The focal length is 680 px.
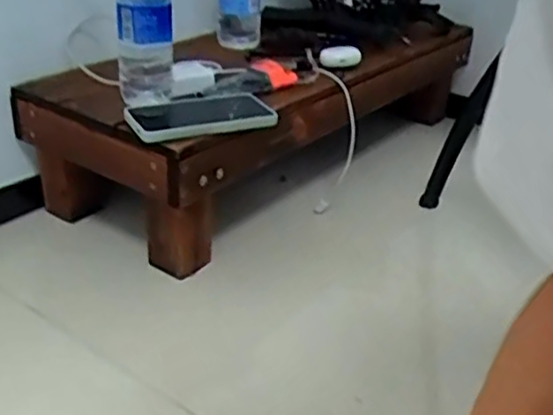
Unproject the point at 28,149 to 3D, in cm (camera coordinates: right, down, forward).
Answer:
(-31.2, -7.3, 84.6)

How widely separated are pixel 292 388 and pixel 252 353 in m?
0.090

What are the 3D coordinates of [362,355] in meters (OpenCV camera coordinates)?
(0.128, 0.222, 1.017)

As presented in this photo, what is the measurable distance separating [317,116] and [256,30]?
0.780 ft

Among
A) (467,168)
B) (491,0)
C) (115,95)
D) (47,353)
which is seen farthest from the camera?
(491,0)

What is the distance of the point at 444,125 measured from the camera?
1306 millimetres

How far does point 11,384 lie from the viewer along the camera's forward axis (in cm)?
64.6

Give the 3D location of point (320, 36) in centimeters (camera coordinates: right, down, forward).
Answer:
(7.0, -27.3, 108.2)

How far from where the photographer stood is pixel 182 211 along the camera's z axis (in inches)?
29.33

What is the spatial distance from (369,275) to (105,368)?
0.459 metres

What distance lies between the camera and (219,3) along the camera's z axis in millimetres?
1076

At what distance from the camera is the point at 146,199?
30.04 inches

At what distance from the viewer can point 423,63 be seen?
1093 mm

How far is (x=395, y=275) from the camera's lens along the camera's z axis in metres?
1.052

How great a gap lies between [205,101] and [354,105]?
259mm

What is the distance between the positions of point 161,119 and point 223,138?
86 millimetres

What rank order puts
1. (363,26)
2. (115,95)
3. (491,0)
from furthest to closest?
(491,0) > (363,26) > (115,95)

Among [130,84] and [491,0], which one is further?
[491,0]

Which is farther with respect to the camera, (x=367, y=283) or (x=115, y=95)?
(x=367, y=283)

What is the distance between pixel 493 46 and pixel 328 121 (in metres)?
0.555

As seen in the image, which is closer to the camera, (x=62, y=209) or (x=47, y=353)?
(x=47, y=353)

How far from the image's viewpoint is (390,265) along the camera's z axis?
1049 millimetres

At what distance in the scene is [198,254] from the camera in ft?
2.708
